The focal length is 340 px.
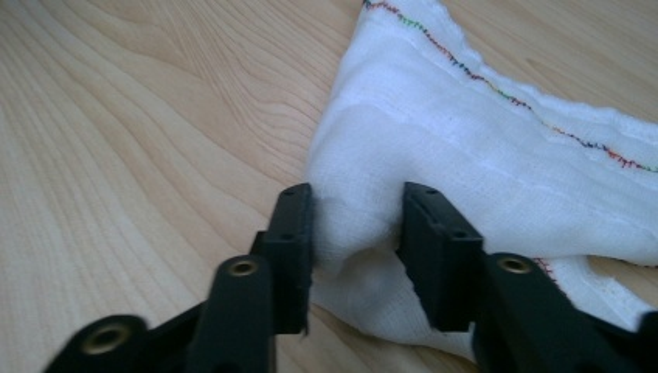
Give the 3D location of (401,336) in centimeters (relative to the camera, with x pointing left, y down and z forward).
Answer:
(-2.3, 4.7, 10.5)

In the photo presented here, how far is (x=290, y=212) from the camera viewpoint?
0.271 ft

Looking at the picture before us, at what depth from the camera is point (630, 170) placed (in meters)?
0.14

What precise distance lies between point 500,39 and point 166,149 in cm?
19.7

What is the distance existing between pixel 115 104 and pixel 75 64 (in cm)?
4.1

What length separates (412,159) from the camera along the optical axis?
108 millimetres

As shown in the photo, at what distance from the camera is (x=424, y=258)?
0.263 ft

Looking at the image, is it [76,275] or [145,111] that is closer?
[76,275]

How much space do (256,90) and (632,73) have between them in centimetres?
21.1

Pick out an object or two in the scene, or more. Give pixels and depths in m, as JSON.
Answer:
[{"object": "cloth", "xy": [483, 126], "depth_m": 0.125}]

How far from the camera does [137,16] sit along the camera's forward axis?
7.89 inches

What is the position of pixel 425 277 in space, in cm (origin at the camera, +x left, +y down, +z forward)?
(-2.3, 2.2, 8.0)

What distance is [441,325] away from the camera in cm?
7.5

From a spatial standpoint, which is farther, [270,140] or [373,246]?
[270,140]

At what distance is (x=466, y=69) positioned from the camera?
0.575ft

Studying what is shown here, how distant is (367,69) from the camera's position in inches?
5.70

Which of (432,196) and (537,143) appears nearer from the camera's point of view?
(432,196)

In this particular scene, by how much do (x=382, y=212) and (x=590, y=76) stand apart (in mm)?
175
